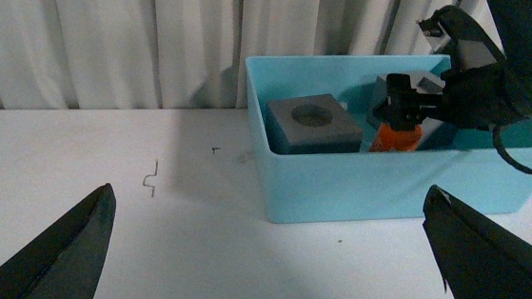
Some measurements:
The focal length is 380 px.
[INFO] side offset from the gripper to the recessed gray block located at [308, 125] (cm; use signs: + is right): 9.0
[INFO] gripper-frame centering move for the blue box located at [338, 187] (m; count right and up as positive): [0.106, -0.195]
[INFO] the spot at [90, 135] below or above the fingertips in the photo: above
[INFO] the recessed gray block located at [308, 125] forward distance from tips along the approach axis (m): 0.309
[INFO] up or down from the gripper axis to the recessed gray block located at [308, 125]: down
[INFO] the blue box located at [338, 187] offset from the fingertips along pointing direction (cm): 22.1
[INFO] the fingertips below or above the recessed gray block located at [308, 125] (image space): below
